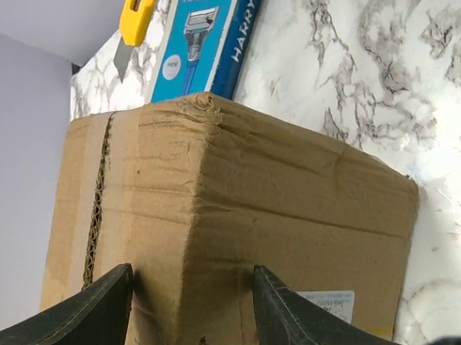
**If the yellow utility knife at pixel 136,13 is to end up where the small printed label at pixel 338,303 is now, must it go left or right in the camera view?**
Right

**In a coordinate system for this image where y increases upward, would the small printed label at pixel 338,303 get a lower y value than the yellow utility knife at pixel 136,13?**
Yes

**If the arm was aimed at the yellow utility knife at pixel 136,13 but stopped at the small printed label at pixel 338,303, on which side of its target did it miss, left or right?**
Right

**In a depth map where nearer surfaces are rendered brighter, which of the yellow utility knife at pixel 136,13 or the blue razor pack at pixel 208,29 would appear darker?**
The blue razor pack

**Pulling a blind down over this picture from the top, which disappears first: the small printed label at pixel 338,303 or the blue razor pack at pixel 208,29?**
The blue razor pack

